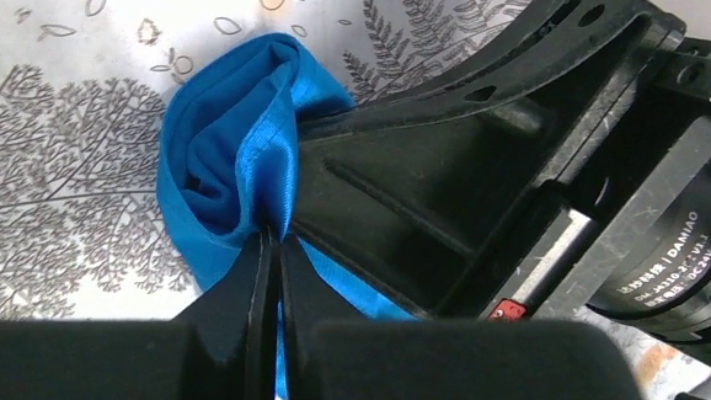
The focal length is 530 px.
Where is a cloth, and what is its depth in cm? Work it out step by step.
Location: (229, 165)
Opposite edges: (165, 219), (332, 75)
Size in the image = sqrt((332 - 165)**2 + (219 - 75)**2) = 221 px
Real size ~ 6.6 cm
Depth = focal length * real size / size in the image = 530 * 6.6 / 221 = 15.8 cm
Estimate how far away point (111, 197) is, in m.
0.158
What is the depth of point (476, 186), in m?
0.151
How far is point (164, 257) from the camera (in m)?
0.172
